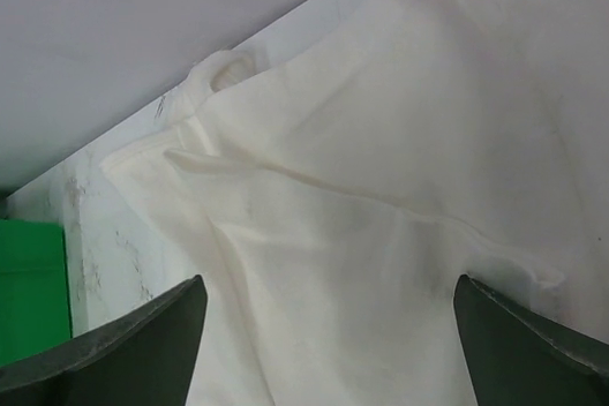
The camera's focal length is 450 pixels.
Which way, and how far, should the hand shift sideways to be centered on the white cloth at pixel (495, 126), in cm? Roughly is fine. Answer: Something like 5 cm to the right.
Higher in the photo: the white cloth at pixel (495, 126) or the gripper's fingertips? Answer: In the photo, the white cloth at pixel (495, 126) appears higher than the gripper's fingertips.
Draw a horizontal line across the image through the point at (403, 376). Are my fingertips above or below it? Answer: The fingertips appear above the point at (403, 376) in the image.
